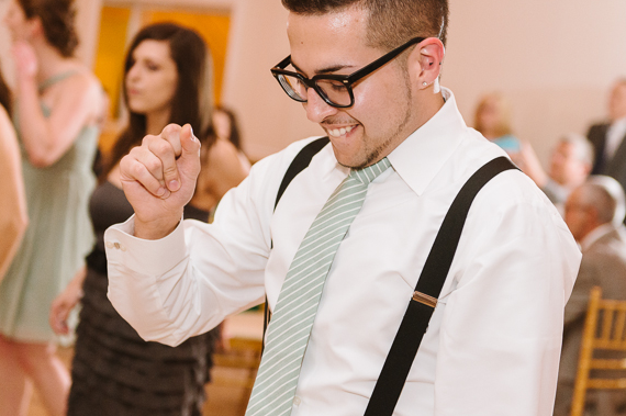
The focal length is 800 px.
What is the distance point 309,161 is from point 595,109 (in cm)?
627

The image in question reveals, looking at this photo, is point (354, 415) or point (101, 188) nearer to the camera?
point (354, 415)

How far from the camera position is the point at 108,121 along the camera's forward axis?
8839mm

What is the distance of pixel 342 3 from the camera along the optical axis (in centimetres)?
115

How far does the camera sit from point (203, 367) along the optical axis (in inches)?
98.8

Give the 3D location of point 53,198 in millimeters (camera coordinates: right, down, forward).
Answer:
(-1124, -43, 3465)

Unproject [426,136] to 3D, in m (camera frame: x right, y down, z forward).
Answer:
(0.18, -0.11, 1.23)

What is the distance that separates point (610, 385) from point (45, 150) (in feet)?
8.40

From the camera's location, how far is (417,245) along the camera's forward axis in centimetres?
116

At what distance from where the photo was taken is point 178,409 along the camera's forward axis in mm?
2369

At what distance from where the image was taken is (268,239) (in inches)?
57.8

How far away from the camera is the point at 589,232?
379 cm

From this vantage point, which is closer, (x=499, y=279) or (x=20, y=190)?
(x=499, y=279)

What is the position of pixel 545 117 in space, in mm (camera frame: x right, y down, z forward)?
(2135, -828, 7273)

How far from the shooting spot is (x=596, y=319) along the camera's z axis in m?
3.41

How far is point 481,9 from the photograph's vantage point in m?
7.51

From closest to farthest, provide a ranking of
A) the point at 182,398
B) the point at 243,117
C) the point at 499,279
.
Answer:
the point at 499,279
the point at 182,398
the point at 243,117

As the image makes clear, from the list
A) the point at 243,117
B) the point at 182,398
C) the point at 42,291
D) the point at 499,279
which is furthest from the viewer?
the point at 243,117

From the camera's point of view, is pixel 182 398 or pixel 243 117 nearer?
pixel 182 398

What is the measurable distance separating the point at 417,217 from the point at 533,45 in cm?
660

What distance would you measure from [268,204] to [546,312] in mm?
569

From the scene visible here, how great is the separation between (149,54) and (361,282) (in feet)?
4.98

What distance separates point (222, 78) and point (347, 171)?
24.0 ft
